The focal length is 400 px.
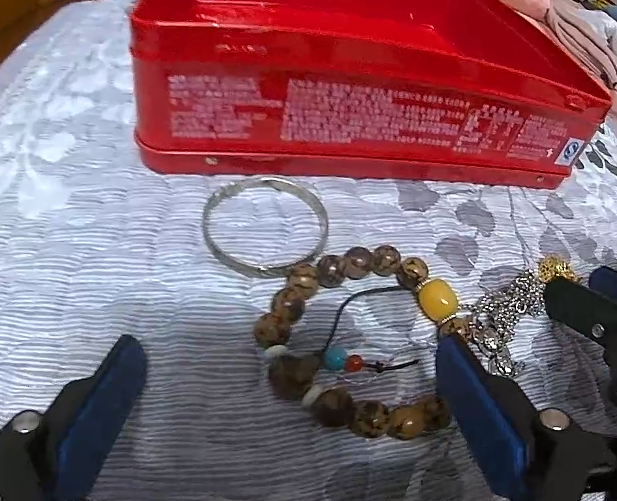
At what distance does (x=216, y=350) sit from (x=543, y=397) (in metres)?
0.123

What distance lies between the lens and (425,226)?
17.0 centimetres

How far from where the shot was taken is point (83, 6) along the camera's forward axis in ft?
0.865

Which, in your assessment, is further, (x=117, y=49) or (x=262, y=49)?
(x=117, y=49)

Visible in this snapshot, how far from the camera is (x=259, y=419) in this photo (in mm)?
110

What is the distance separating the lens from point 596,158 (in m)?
0.255

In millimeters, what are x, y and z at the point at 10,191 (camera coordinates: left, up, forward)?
(129, 24, 138)

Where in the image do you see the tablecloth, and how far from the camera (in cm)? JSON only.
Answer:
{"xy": [29, 240], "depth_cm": 12.7}

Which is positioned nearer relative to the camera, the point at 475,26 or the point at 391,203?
the point at 391,203

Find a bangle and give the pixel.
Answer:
(265, 225)

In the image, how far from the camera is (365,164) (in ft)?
0.569

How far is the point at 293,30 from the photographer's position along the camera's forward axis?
0.387 feet

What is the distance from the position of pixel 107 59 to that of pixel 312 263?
0.191m

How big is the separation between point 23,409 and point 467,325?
0.152m

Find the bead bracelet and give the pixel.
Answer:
(349, 338)

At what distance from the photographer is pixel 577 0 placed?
78.58 inches

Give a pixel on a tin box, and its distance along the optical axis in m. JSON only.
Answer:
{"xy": [355, 109], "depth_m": 0.148}

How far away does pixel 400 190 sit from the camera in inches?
7.11

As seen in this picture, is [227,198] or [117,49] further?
[117,49]

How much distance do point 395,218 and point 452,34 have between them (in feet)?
0.847

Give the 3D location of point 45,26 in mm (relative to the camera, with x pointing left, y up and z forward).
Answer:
(213, 180, 236)
